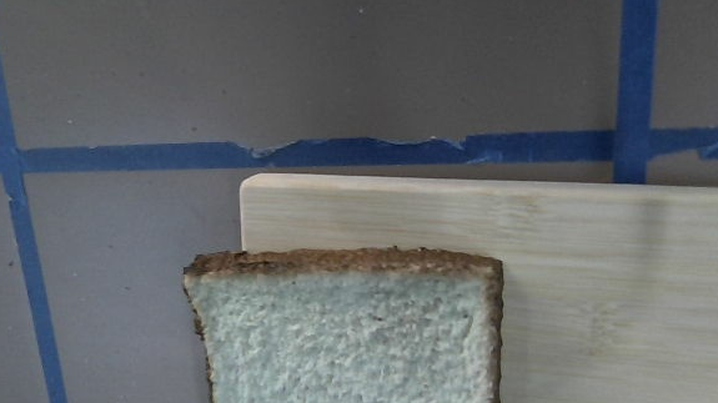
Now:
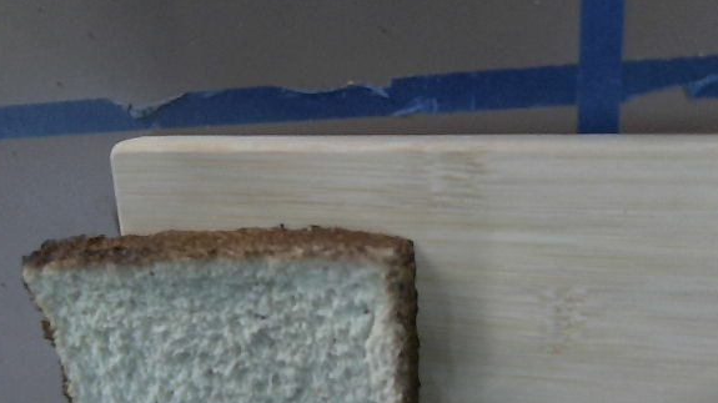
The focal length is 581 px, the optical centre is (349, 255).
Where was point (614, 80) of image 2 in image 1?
[643, 143]
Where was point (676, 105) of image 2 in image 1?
[690, 164]
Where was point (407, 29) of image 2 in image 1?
[481, 98]
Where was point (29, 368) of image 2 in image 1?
[143, 359]
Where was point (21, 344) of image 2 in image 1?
[138, 339]
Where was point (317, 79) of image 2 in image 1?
[407, 133]
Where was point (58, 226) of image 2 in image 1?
[181, 242]
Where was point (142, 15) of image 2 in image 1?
[268, 79]
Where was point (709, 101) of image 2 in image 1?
[717, 162]
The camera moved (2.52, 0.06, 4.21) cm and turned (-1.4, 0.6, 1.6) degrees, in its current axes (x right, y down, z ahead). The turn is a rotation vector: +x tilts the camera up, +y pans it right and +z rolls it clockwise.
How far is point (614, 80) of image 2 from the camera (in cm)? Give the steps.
Match in image 1: (643, 143)
Lens distortion: small
Corrected for the turn = (643, 143) rotated by (1.4, -0.6, -1.6) degrees = (633, 121)
Parallax in y = 121 − 80 = 41 px
Pixels from centre = 121 − 255 = -134 px
Depth = (focal length × move down − pixels from centre × move ahead) ÷ parallax = (581 × 0.06 − (-134) × 4.21) ÷ 41 = (34.86 − (-564.14)) ÷ 41 = 599 ÷ 41 = 14.6 cm
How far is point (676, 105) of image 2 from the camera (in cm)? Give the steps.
Match in image 1: (690, 164)
Lens distortion: small
Corrected for the turn = (690, 164) rotated by (1.4, -0.6, -1.6) degrees = (680, 141)
Parallax in y = 141 − 105 = 36 px
Pixels from centre = 141 − 255 = -114 px
Depth = (focal length × move down − pixels from centre × move ahead) ÷ parallax = (581 × 0.06 − (-114) × 4.21) ÷ 36 = (34.86 − (-479.94)) ÷ 36 = 514.8 ÷ 36 = 14.3 cm
